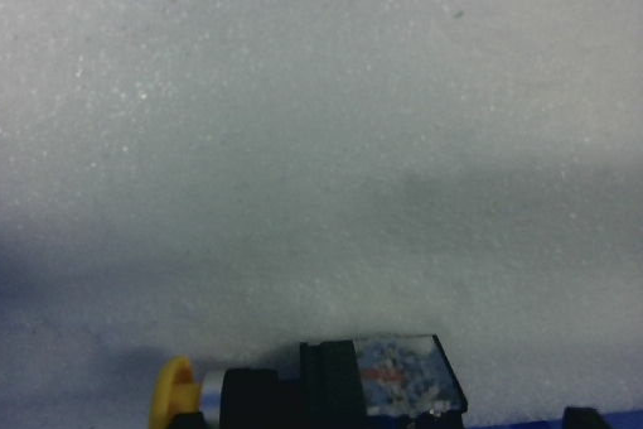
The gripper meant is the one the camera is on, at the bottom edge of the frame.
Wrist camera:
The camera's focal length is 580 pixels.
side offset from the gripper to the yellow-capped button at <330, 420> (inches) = 0.5 left
